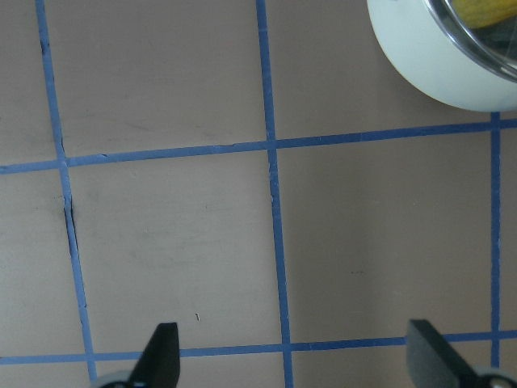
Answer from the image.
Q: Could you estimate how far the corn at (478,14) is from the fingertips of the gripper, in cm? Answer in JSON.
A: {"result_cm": 32.2}
